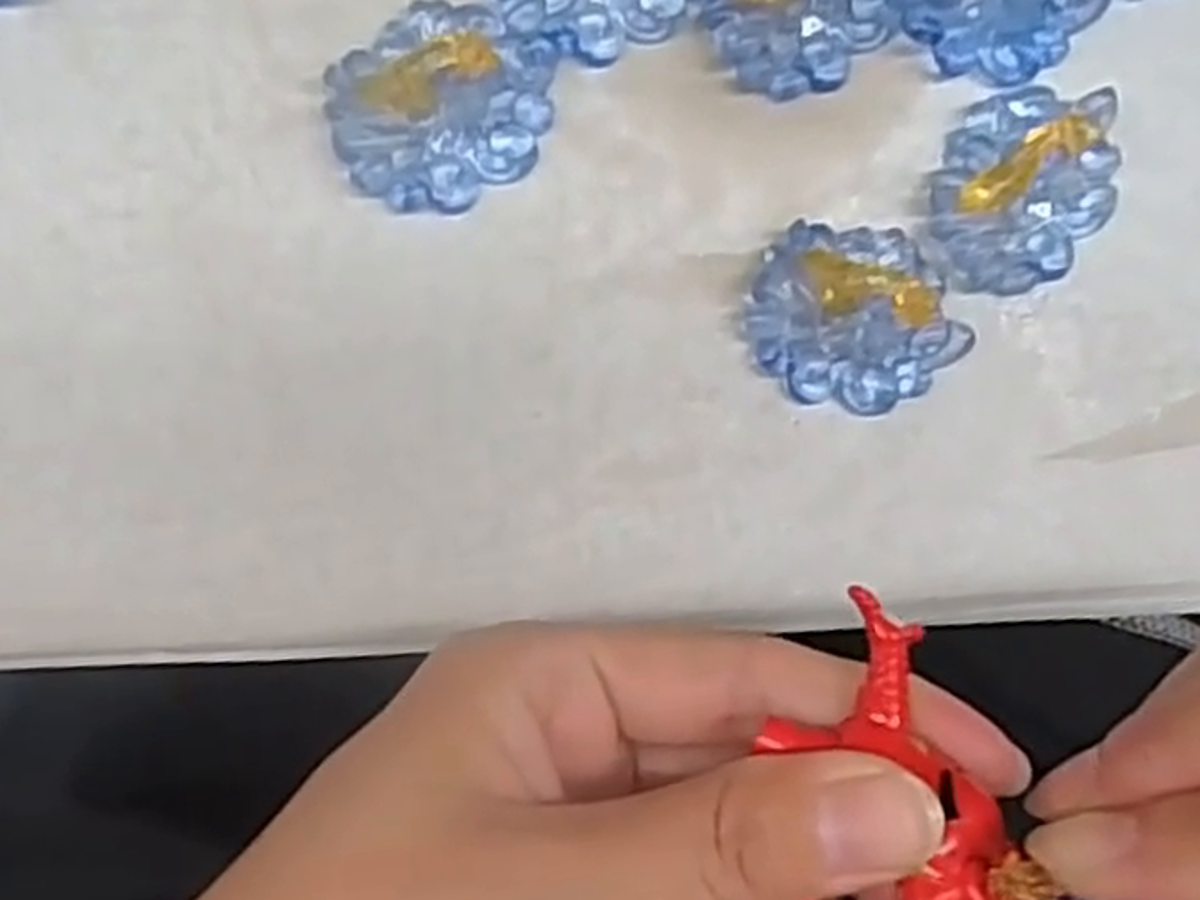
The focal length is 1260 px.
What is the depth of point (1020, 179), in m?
0.210
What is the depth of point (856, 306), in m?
0.213
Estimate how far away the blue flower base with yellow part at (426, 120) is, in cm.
20.7
